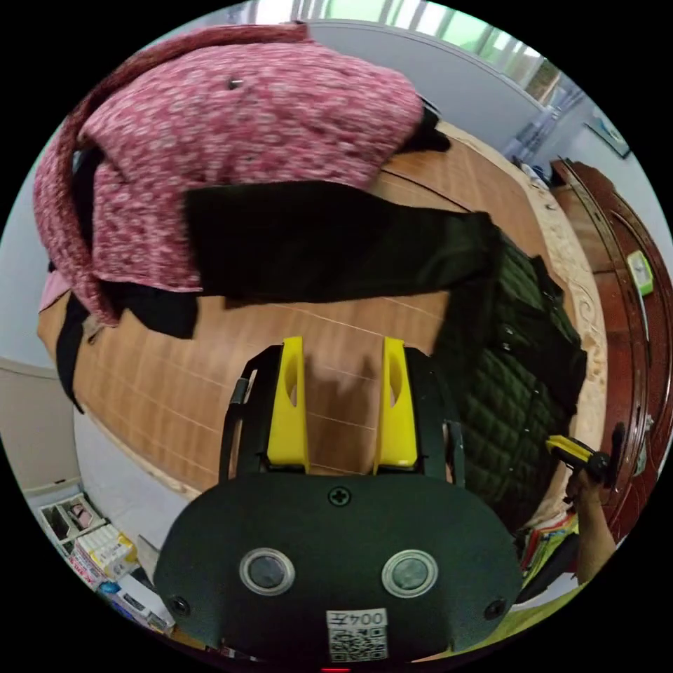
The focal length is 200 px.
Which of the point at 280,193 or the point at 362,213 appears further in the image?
the point at 362,213

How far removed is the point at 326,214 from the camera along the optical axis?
22.9 cm

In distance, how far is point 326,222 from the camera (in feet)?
0.778

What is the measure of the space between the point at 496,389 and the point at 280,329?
1.318 ft

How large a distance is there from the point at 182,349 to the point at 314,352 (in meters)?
0.218

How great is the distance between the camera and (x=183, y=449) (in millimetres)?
229

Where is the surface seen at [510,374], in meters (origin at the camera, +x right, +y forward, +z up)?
(0.351, 0.306, -0.064)

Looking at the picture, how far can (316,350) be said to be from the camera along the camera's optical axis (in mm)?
285

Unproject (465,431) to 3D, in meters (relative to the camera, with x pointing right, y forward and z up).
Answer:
(0.220, 0.277, -0.152)

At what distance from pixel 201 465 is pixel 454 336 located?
462mm

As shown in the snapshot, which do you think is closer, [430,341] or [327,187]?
[327,187]

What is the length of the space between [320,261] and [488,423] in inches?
15.80

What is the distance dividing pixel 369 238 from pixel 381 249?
0.029 metres

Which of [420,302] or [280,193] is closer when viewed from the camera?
[280,193]

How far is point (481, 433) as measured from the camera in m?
0.278

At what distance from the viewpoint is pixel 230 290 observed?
0.780 ft

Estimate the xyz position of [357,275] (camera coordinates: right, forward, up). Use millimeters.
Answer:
(32, 306, 107)

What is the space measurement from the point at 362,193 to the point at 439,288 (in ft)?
0.670

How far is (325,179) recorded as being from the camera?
0.200 metres

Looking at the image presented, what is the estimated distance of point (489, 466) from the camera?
0.265 metres

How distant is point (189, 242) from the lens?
0.171 metres
